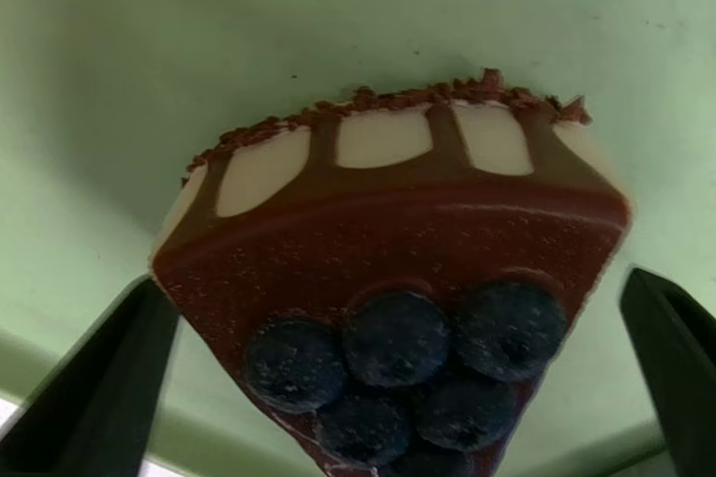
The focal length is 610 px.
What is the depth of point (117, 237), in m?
0.134
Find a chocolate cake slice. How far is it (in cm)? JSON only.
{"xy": [399, 320], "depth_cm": 8.6}
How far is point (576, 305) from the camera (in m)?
0.091
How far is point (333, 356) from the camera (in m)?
0.090
